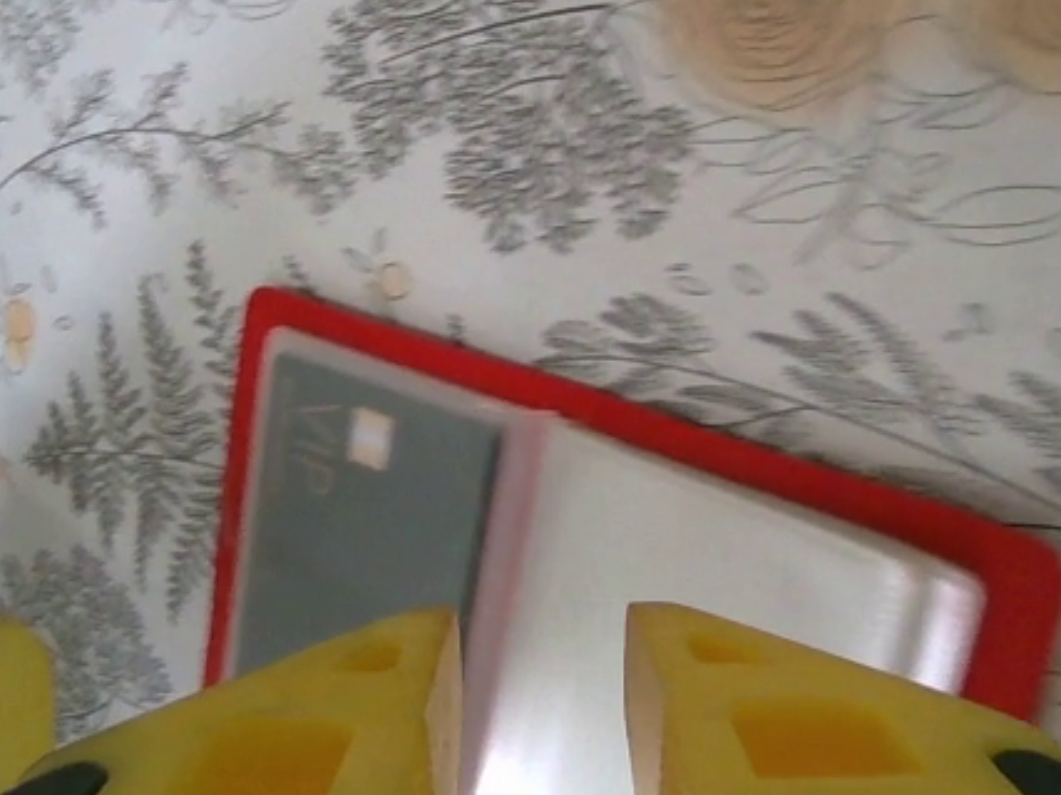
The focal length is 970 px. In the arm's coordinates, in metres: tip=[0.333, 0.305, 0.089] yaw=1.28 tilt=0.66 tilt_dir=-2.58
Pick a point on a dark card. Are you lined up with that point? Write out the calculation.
Dark card: at (371, 488)
Going straight down, the gripper lands at: (762, 495)
Error right in the picture ~ -0.076 m
Error up in the picture ~ -0.005 m
Picture right, in the arm's axes = (cos(yaw), sin(yaw)) = (cos(1.28), sin(1.28)) = (0.287, 0.958)
Picture up, in the arm's axes = (-sin(yaw), cos(yaw)) = (-0.958, 0.287)
Move = error right * picture right + error up * picture up = -0.076 * (0.287, 0.958) + (-0.005) * (-0.958, 0.287) = (-0.017, -0.074) m
Goal = tip + move = (0.333, 0.305) + (-0.017, -0.074) = (0.316, 0.231) m
Length of the move = sqrt((-0.017)**2 + (-0.074)**2) = 0.076 m
Lined up (within 0.02 m)? 0.076 >= 0.02, so no
